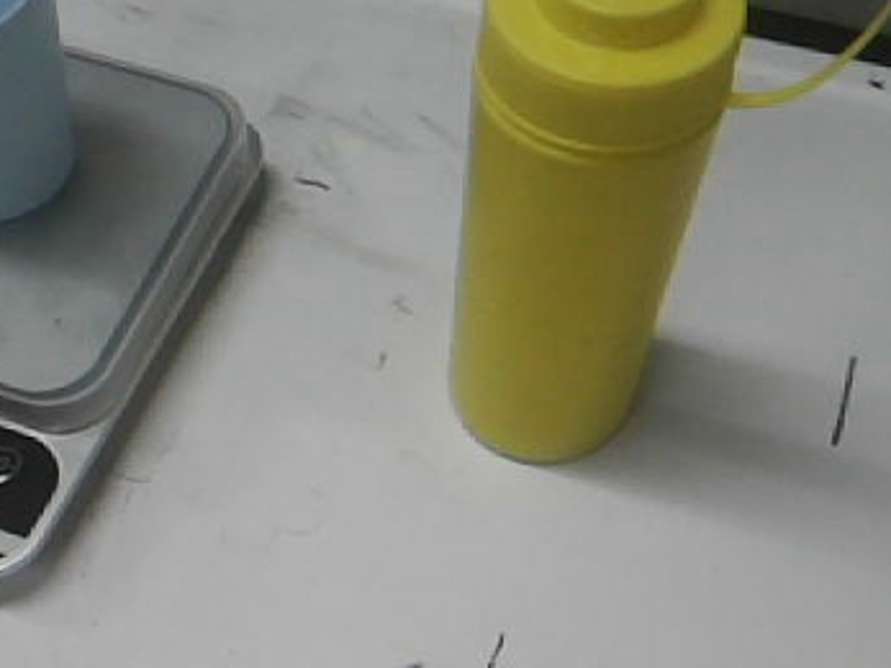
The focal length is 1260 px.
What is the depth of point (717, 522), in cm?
41.2
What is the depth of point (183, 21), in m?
0.53
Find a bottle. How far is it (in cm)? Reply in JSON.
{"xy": [614, 8], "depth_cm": 27.9}
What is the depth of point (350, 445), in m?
0.42
